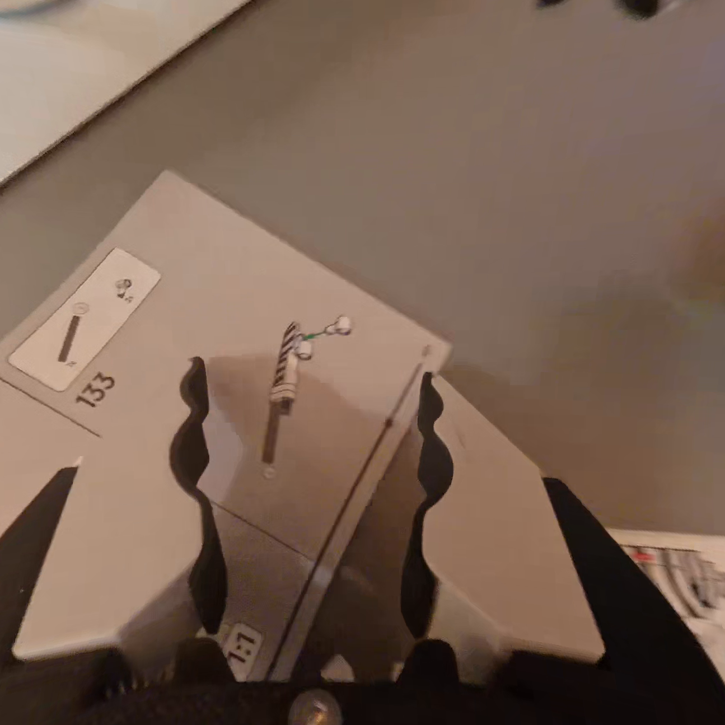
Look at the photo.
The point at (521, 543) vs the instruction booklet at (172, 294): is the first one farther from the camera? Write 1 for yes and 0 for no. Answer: 0
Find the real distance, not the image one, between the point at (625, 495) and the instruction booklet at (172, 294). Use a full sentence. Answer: The distance separating the point at (625, 495) and the instruction booklet at (172, 294) is roughly 0.182 metres.
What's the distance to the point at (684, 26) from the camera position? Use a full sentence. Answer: The distance between the lens and the point at (684, 26) is 0.255 metres.
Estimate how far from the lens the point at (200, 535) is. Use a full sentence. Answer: The distance between the lens and the point at (200, 535) is 0.071 metres.
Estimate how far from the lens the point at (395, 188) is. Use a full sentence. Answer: Looking through the camera, the point at (395, 188) is about 0.195 metres away.
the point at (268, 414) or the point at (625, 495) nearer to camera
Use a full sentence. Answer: Comparing how far the point at (268, 414) and the point at (625, 495) are from the camera, the nearer is the point at (268, 414).
